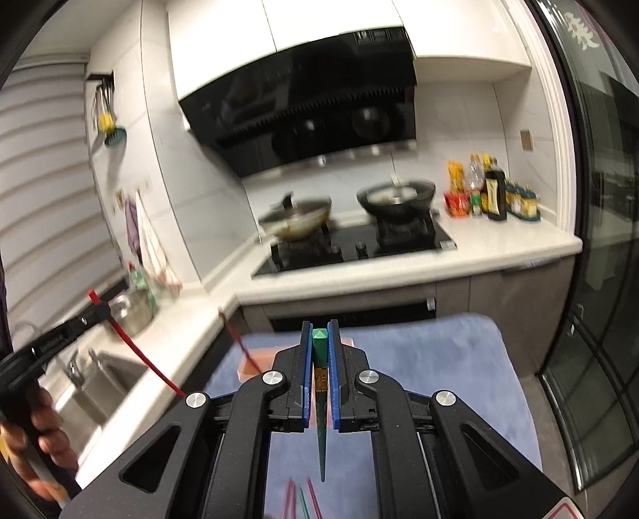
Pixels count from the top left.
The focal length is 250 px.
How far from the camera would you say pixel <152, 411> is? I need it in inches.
15.9 inches
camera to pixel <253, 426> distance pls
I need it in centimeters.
5.3 centimeters
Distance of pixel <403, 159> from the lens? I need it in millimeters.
1071 millimeters
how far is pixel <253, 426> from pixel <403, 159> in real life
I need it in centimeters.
123.9 centimeters
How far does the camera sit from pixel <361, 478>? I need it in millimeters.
275 millimeters
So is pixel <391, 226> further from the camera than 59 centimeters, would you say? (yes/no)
yes
